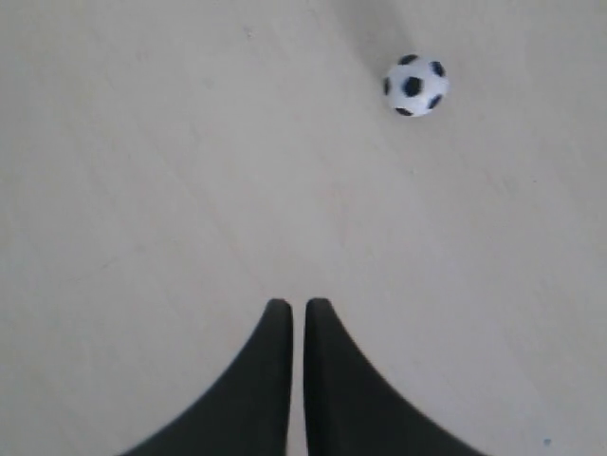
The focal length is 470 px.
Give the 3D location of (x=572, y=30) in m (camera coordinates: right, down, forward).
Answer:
(0.163, -0.106, 0.284)

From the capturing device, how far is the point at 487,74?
0.942 feet

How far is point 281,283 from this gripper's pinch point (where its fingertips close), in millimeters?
177

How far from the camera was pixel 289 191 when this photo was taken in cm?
29.5

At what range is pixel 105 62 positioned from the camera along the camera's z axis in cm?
30.1

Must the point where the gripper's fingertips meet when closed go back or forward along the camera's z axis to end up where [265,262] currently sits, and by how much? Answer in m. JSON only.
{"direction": "forward", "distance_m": 0.176}

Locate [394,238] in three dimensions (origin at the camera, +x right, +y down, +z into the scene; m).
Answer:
(0.058, 0.019, 0.291)

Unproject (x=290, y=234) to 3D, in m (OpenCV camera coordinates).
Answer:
(-0.007, 0.017, 0.295)

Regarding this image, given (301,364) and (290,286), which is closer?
(301,364)

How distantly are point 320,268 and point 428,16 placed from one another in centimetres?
16.9

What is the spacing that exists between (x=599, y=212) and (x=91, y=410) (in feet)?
1.115

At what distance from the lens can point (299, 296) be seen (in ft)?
0.968

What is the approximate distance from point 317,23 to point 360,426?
0.884 ft

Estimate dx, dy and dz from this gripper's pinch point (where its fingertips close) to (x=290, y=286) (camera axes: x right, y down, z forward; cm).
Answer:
(-0.6, 1.8, 17.5)

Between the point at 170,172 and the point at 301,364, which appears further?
the point at 170,172

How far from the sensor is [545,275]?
28.7 centimetres

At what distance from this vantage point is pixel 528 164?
28.6 centimetres

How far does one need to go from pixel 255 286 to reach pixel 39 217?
0.482ft

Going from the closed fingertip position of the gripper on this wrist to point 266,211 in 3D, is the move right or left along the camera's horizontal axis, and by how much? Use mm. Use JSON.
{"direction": "left", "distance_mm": 21}

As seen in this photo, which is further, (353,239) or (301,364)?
(353,239)

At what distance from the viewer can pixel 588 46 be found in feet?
0.930

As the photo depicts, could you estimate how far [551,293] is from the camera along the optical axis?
28.6cm

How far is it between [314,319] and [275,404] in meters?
0.034

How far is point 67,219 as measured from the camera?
30.3 centimetres

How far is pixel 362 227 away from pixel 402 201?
2.9cm
